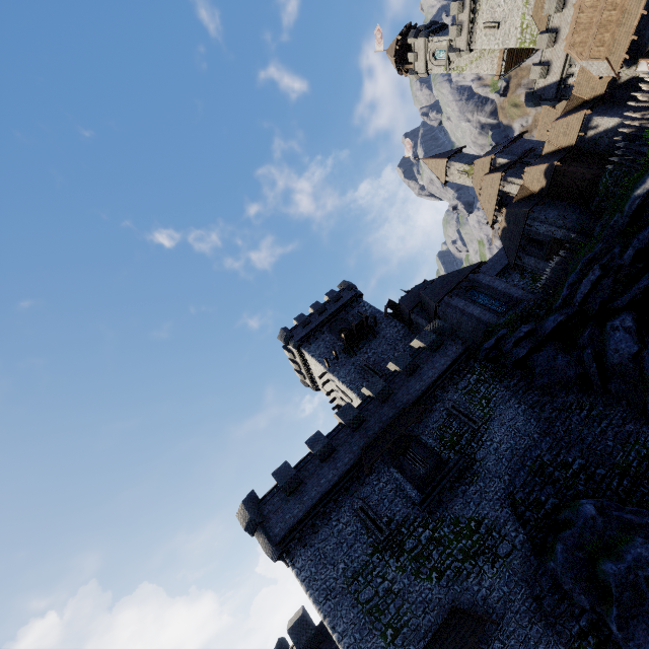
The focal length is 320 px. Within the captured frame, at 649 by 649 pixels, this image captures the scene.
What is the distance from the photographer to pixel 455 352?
25.6 metres

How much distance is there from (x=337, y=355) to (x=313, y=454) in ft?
42.8

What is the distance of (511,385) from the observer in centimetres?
2320

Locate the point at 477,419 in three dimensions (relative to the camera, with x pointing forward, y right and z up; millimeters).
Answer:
(22219, 10450, -6492)

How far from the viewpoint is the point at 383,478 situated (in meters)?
21.2

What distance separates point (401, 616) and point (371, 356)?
68.9ft

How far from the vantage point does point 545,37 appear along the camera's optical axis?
37.2m

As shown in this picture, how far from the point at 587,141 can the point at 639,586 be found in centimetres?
3283

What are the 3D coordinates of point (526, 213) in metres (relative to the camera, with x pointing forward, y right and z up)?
(30.22, 18.84, 10.34)

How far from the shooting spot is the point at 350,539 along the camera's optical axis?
764 inches

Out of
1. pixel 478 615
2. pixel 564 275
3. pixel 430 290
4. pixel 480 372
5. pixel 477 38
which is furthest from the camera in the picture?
pixel 477 38

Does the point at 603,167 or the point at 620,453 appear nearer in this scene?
the point at 620,453

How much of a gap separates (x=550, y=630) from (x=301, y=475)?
574 inches

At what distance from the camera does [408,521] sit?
1939 centimetres

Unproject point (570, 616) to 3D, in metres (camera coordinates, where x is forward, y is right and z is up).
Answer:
(15.16, 11.49, -13.62)

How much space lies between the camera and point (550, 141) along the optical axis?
3189 centimetres

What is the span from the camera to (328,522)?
20.2 m

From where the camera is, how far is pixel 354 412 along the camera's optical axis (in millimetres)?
23609

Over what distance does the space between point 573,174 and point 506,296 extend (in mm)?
12194

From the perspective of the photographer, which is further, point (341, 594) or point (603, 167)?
point (603, 167)

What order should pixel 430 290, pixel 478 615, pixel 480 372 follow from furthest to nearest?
pixel 430 290 → pixel 480 372 → pixel 478 615

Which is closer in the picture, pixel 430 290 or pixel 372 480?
pixel 372 480

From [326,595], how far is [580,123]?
40468mm
